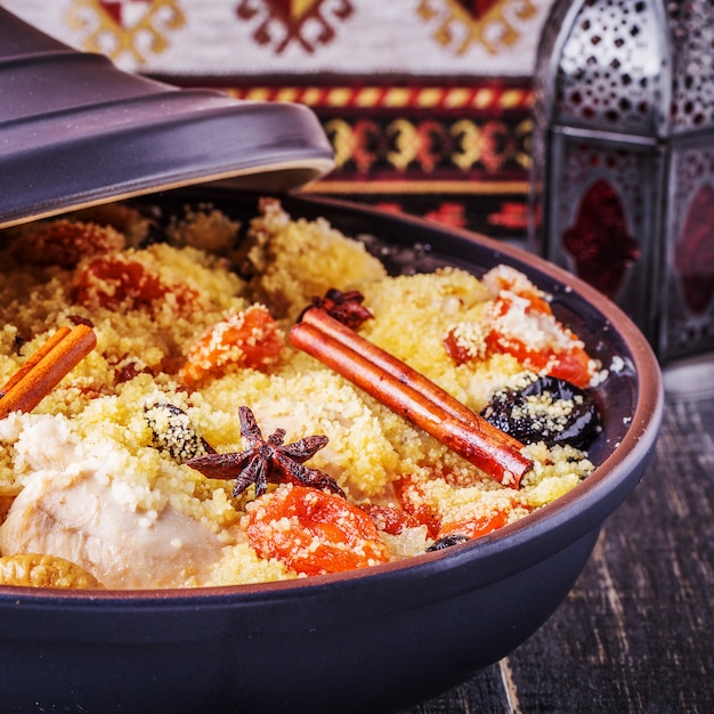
> I want to know how far the dark dried fruit @ (545, 413) is from the camera. Reply in plain English.
Along the camera's viewing axis, the dark dried fruit @ (545, 413) is 43.4 centimeters out.
> What is the distance between the camera and the dried apricot @ (314, 532)? Reply in plain English.
The camera sees the dried apricot @ (314, 532) at a depth of 38.3 centimeters.
> For the spot at (16, 315) and the star anise @ (266, 460), whose distance to the camera is larger? Reply in plain English.
Between the spot at (16, 315) and the star anise @ (266, 460), the more distant from the lens is the spot at (16, 315).
> What's the camera depth reading for the cinnamon stick @ (411, 395)? Reply in plain English.
The range from the camera to the cinnamon stick @ (411, 395) is 43.4 centimeters.
